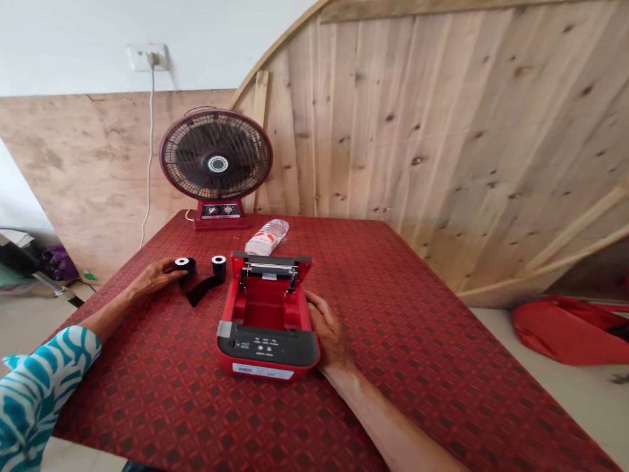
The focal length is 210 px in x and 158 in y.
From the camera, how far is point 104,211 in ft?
2.371

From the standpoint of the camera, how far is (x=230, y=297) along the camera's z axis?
12.13 inches

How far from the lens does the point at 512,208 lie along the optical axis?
122.5cm

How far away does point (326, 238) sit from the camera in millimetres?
690

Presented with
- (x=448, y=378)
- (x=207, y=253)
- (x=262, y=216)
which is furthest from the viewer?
(x=262, y=216)

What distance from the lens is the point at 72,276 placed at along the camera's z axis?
0.883 meters

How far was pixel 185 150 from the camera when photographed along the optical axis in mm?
537

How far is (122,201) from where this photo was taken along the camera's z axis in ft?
2.374

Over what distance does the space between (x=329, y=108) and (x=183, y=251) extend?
73.6cm

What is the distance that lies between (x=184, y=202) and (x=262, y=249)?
1.916 ft

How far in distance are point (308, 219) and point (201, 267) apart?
1.459ft

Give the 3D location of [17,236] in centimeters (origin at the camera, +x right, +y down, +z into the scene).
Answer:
(-173.3, 1.1, 70.8)

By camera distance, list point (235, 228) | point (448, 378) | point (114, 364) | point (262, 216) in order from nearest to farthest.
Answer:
point (114, 364)
point (448, 378)
point (235, 228)
point (262, 216)

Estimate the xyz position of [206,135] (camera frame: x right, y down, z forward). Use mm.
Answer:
(-292, -390, 541)

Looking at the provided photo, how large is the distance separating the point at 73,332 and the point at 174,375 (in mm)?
165

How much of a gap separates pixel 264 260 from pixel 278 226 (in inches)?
11.21

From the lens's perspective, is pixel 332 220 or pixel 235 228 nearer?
pixel 235 228

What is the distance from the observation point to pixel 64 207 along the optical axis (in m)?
0.643

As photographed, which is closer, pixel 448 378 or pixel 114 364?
pixel 114 364

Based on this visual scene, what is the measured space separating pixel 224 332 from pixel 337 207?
2.654 ft

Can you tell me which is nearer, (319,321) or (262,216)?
(319,321)

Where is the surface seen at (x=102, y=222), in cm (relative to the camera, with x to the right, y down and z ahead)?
(-101.0, -9.0, 74.5)

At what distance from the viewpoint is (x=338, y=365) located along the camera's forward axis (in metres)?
0.306
